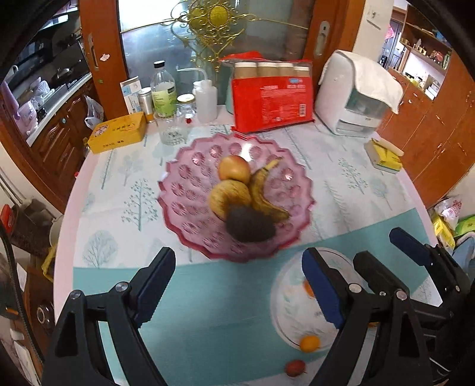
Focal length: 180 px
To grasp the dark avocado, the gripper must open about 0.08 m.
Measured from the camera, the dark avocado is 0.27 m away.
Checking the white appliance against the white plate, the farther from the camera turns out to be the white appliance.
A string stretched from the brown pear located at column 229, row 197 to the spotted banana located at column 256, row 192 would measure 0.06 m.
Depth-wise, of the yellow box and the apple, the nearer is the apple.
